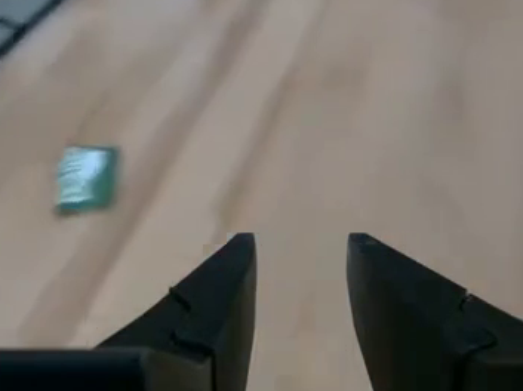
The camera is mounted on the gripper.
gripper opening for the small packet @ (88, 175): 3 centimetres
